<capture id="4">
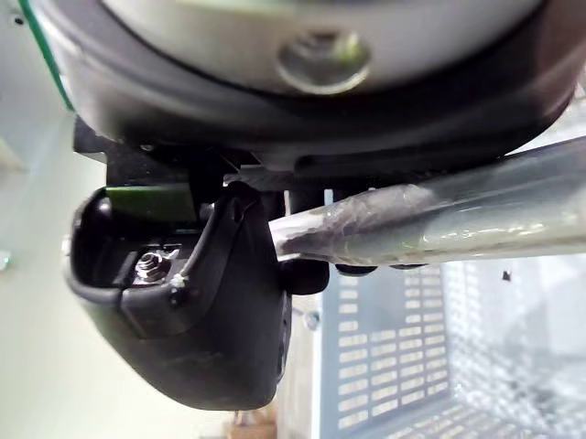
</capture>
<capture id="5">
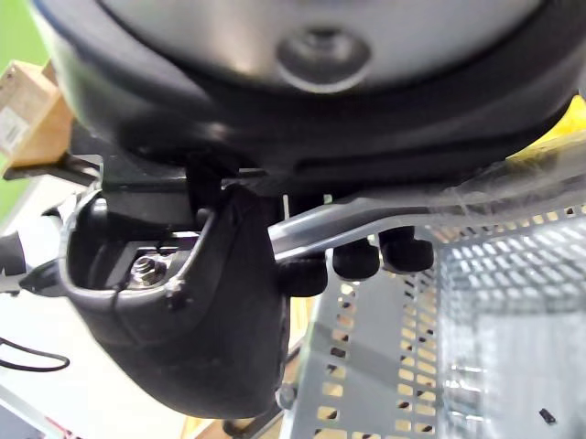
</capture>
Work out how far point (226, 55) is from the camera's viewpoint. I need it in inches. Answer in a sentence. The camera is 1.7 in from point (226, 55).
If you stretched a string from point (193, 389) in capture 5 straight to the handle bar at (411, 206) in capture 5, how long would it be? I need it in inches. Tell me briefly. Just about 2.9 in.
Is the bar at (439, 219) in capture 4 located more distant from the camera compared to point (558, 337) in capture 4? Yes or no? no
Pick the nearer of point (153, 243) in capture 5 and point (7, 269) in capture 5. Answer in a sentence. That would be point (153, 243) in capture 5.
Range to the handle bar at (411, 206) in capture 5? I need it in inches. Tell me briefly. Roughly 3.0 in.
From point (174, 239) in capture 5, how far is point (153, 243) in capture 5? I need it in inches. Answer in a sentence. It's about 0.2 in.
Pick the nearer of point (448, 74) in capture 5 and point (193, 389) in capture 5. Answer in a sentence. Pretty sure it's point (448, 74) in capture 5.
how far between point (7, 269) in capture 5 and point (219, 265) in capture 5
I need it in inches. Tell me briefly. roughly 12.9 in
